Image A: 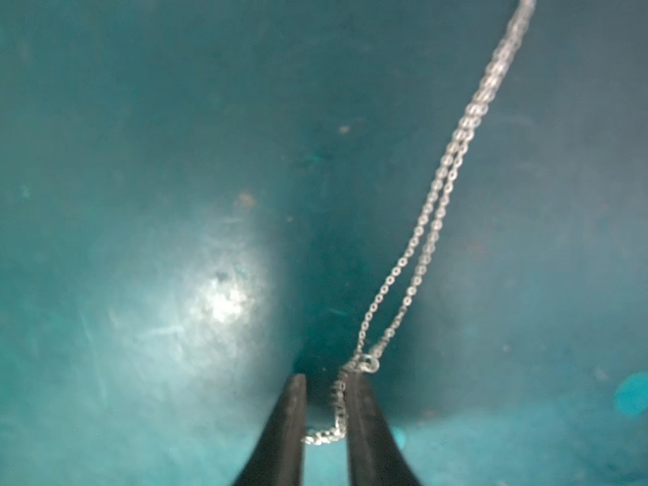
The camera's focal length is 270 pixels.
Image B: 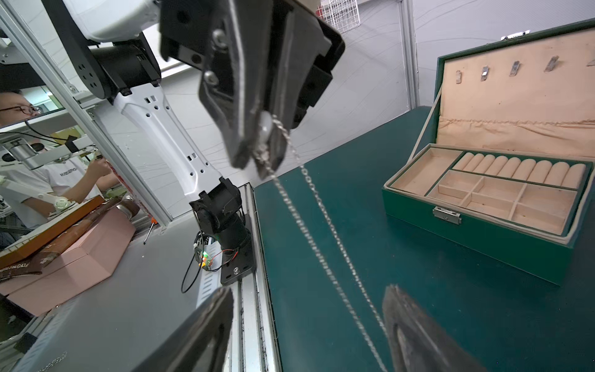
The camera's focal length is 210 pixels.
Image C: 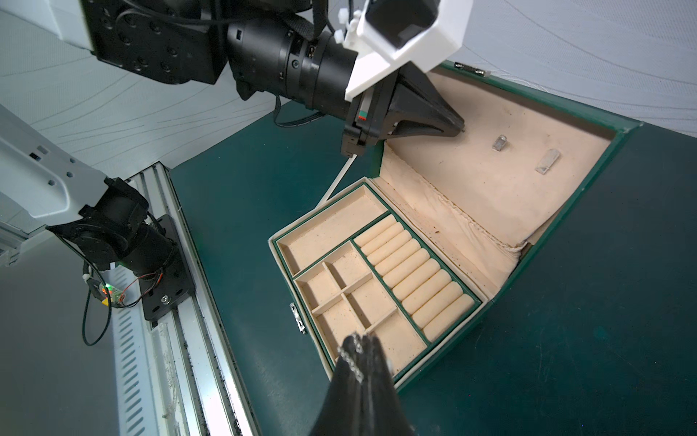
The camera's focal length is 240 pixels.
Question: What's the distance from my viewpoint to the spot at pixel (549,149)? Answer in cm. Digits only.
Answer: 19.4

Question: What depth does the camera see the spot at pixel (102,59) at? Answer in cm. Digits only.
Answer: 18.4

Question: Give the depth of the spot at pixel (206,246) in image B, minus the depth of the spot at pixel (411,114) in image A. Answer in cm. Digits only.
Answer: 41.1

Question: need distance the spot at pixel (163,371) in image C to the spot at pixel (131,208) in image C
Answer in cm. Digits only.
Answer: 20.4

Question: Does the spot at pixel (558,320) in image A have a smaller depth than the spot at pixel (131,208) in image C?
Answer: yes

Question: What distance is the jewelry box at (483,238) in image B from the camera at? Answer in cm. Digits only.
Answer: 28.2

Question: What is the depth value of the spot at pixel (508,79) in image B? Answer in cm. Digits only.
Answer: 35.3

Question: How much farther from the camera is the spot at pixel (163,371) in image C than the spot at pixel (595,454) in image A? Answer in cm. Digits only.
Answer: 21.2

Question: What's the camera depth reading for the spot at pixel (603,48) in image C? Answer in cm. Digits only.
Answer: 43.0

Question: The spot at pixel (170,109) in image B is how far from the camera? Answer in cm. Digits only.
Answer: 36.0

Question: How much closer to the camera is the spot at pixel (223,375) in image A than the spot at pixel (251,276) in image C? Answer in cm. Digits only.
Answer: 28.9

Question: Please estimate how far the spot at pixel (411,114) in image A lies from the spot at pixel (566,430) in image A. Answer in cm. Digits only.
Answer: 12.0

